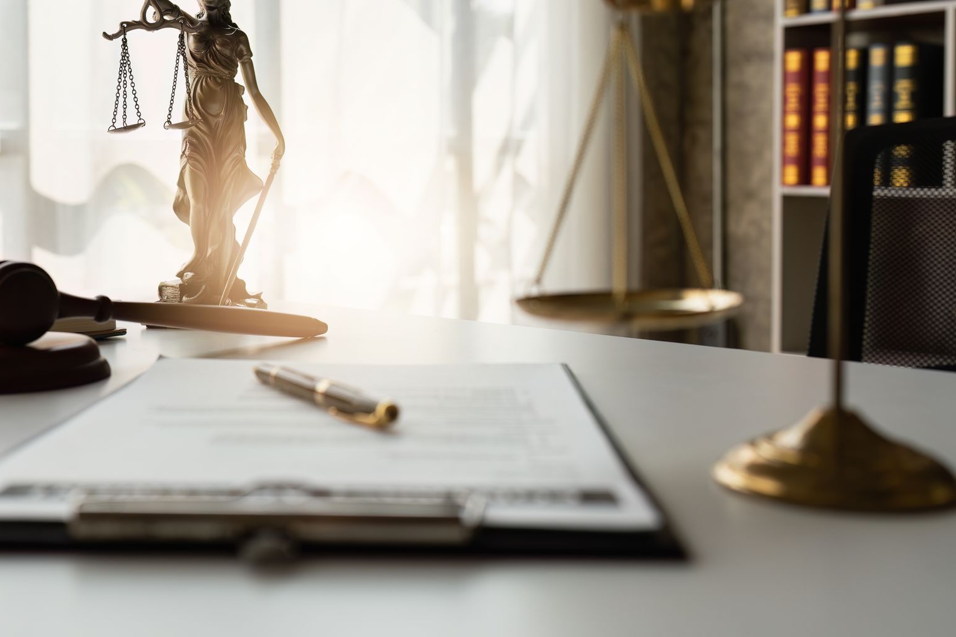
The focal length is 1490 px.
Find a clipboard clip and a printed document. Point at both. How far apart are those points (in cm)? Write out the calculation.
Clipboard clip: pixel (279, 518), depth ~ 43.2 cm
Printed document: pixel (317, 449), depth ~ 49.0 cm
Difference in the image plane ~ 1.5 cm
Depth difference = 49.0 - 43.2 = 5.8 cm
Distance = sqrt(difference in the image plane**2 + depth difference**2) = sqrt(1.5**2 + 5.8**2) = 6.0 cm
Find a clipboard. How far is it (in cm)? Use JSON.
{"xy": [300, 517], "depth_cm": 42.9}
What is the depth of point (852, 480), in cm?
45.0
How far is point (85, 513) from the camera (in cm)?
42.9
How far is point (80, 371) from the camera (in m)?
0.641
